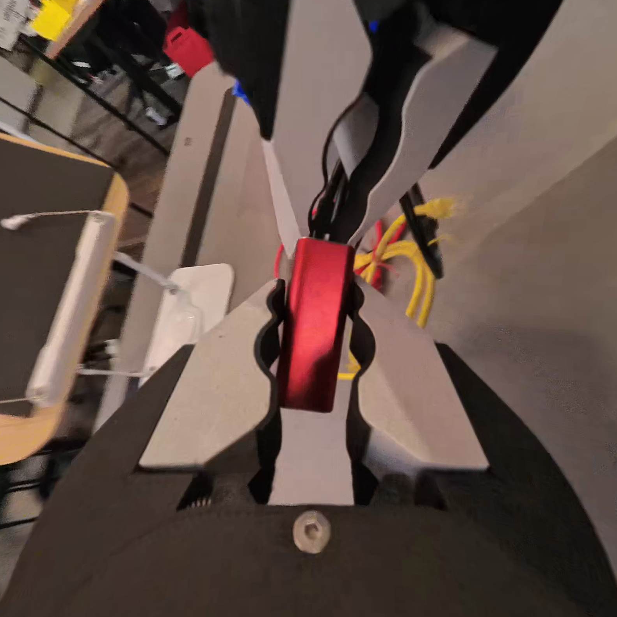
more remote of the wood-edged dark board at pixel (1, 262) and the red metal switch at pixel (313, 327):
wood-edged dark board
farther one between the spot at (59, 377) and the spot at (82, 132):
spot at (82, 132)
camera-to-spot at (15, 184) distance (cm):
35.5
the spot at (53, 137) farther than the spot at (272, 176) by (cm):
407.9
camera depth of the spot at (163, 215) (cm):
65.2
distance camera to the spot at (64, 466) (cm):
177.6
